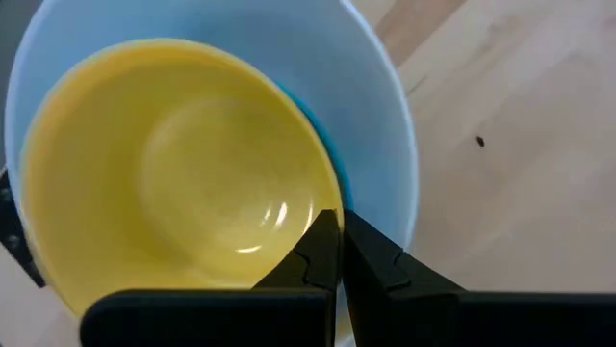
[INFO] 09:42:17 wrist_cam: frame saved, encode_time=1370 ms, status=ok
Query: Pixel (78, 134) is how far from the camera? Report lengths in cm. Spell it out.
Result: Twelve centimetres.
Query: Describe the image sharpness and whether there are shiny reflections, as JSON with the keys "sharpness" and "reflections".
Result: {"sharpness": "somewhat blurry", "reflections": true}
Query: Guess how far pixel (597, 173) is from the lens. Report lengths in cm. Spell it out.
Result: Thirteen centimetres.
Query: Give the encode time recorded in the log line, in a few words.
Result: 1370 ms
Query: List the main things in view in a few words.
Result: Yellow bowl, blue dishes, black gripper, wooden surface
Query: Work out how far pixel (508, 72) is from the yellow bowl @ (183, 183). Report lengths in cm. Spell it out.
Result: Fifteen centimetres.
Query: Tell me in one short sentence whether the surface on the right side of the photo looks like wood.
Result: Yes, the surface on the right has a light wood look.
Query: Can you tell if the yellow bowl @ (183, 183) is more than 30 centimetres away from the camera? Return a boolean.
Result: False
